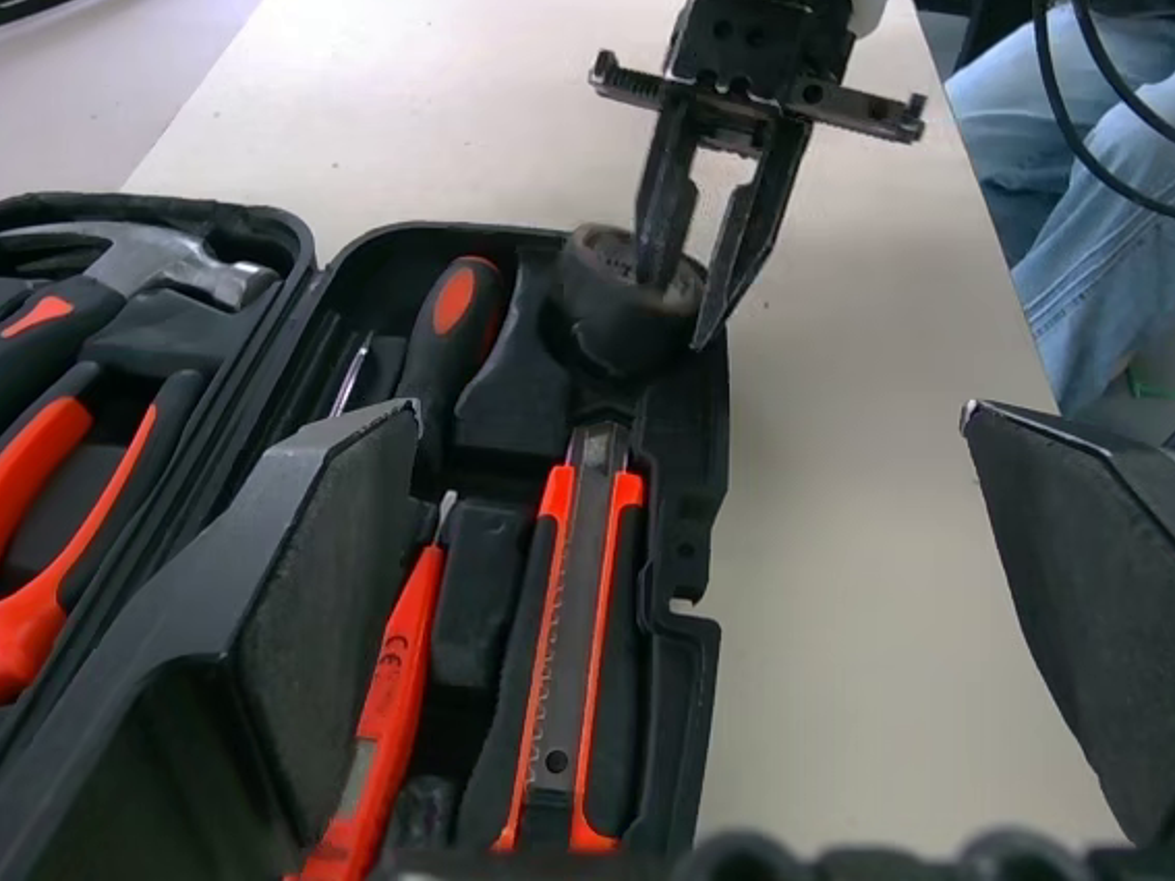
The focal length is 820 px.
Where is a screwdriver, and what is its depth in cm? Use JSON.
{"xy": [456, 326], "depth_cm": 27.2}
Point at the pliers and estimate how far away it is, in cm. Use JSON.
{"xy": [15, 631], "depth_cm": 20.0}
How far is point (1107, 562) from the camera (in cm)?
7.3
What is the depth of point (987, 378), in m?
0.294
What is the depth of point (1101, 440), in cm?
7.8
